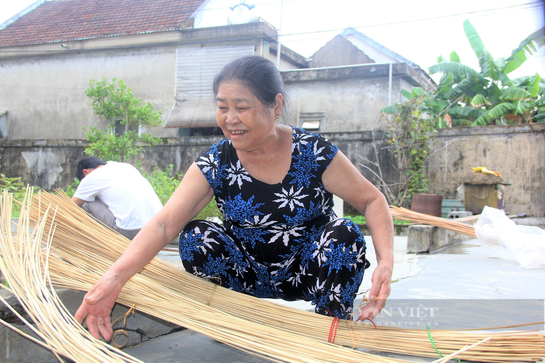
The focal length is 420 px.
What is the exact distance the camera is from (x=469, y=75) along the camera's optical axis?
27.4 feet

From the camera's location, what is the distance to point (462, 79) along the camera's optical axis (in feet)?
29.0

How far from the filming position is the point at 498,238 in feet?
10.1

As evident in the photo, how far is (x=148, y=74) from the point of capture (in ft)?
32.8

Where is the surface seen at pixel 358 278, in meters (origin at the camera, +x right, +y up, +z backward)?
(0.27, -0.31, -1.34)

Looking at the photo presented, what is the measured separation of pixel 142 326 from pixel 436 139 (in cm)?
594

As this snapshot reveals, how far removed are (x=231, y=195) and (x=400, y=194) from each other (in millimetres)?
5472

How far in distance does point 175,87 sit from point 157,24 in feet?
5.93

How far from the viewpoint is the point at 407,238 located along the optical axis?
383 centimetres

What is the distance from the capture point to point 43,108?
35.7 ft

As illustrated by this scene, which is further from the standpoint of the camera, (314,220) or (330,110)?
(330,110)

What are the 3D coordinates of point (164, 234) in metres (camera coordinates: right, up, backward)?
(-0.33, -0.16, -1.29)

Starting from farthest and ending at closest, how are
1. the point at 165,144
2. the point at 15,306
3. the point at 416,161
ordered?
the point at 165,144 → the point at 416,161 → the point at 15,306

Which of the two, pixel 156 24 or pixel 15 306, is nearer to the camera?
pixel 15 306

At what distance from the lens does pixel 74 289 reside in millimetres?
1386

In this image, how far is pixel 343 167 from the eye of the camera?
4.83 feet

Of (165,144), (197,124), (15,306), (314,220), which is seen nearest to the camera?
(15,306)

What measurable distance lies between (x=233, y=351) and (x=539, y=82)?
9.81 metres

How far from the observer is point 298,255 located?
1.49 m

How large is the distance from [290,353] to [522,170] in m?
6.25

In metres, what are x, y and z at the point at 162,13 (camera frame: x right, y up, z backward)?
(-2.77, 4.25, -10.73)

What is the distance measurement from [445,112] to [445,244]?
17.5 feet
